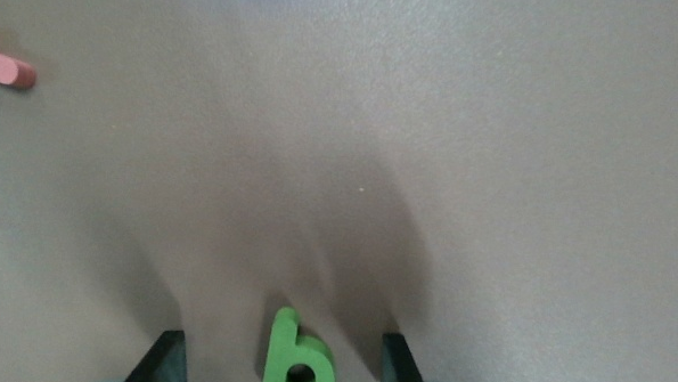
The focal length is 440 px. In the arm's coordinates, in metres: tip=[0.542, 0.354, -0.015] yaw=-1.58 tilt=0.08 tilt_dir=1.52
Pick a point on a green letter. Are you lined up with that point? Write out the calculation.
Green letter: at (295, 362)
Going straight down, the gripper lands at: (287, 351)
Error right in the picture ≈ 0.005 m
Error up in the picture ≈ 0.004 m
Picture right, in the arm's axes = (cos(yaw), sin(yaw)) = (cos(-1.58), sin(-1.58)) = (-0.009, -1.000)
Picture up, in the arm's axes = (-sin(yaw), cos(yaw)) = (1.000, -0.009)
Move = error right × picture right + error up × picture up = 0.005 × (-0.009, -1.000) + 0.004 × (1.000, -0.009) = (0.004, -0.005) m
Goal = tip + move = (0.542, 0.354) + (0.004, -0.005) = (0.546, 0.349) m
Length of the move = √(0.004² + (-0.005)²) = 0.006 m
Lined up (within 0.02 m)? 0.006 < 0.02, so yes
